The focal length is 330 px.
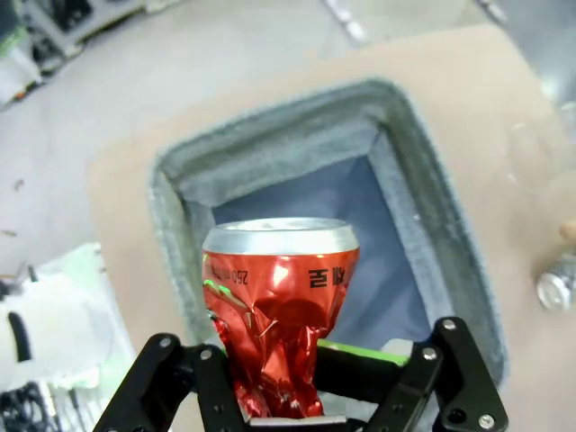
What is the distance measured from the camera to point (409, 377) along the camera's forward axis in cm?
8.4

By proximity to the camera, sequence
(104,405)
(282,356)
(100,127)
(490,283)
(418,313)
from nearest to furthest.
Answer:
(282,356), (490,283), (418,313), (104,405), (100,127)

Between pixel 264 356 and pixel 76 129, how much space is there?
163.7 cm

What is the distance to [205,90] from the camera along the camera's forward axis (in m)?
1.291

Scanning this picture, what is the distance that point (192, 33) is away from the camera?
4.445ft

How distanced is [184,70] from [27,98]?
3.399 ft

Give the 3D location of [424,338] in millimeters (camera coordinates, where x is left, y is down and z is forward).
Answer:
(-133, 106, 285)

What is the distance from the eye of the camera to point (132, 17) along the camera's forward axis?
1396 mm

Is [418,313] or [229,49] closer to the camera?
[418,313]

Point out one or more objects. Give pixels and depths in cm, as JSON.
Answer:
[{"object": "crushed red can", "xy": [280, 307], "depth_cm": 10.1}]

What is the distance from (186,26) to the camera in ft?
4.479

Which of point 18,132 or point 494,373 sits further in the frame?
point 18,132

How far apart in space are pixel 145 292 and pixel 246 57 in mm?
1294

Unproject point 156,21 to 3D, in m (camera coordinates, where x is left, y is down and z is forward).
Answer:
(0.668, -1.068, 1.382)

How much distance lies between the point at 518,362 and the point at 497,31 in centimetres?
44.8

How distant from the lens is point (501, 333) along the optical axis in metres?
0.209

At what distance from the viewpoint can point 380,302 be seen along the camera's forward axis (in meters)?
0.294

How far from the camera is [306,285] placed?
102mm
